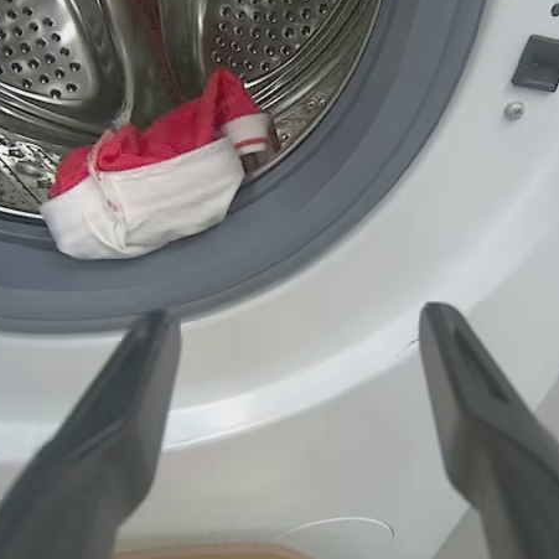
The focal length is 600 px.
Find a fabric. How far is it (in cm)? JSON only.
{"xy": [146, 186], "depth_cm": 29.2}
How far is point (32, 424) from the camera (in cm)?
31.8
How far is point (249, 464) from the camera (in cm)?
35.3
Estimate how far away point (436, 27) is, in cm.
23.1
